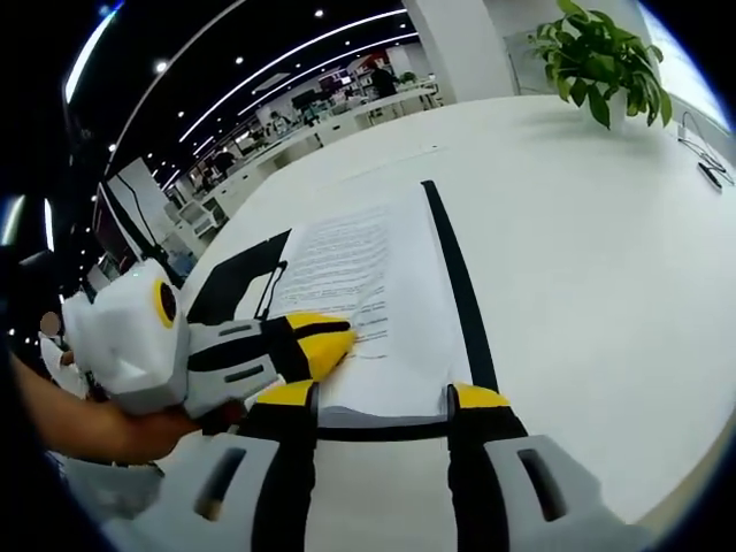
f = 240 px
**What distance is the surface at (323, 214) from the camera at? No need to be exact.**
Roughly 36 centimeters.

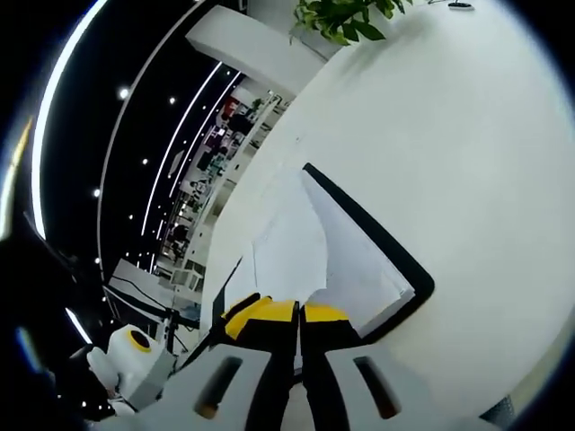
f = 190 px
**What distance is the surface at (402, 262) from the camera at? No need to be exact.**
Roughly 13 centimeters.

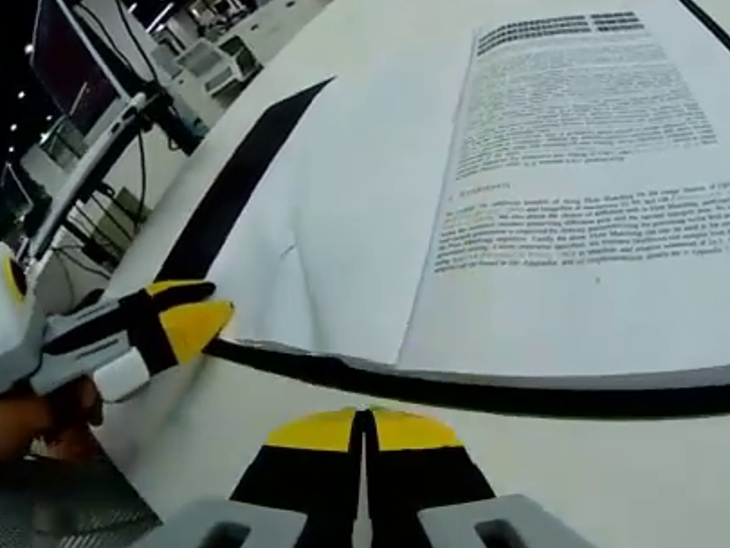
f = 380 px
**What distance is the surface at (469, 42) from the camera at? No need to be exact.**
Roughly 25 centimeters.

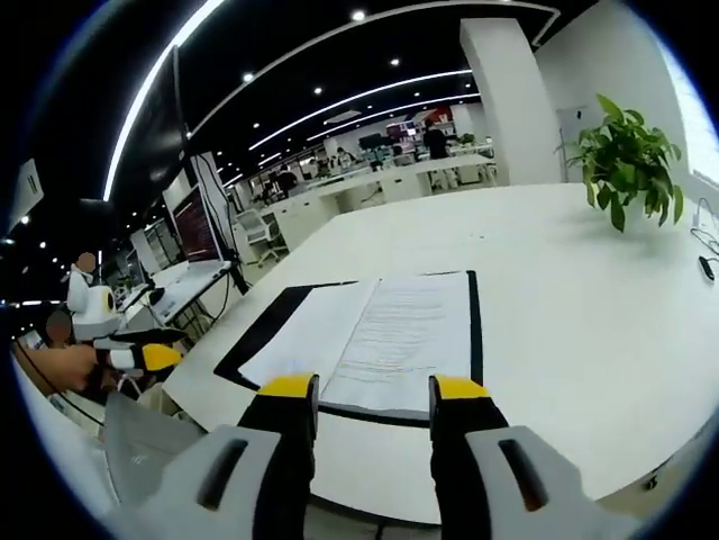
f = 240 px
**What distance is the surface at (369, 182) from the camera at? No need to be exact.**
Roughly 251 centimeters.

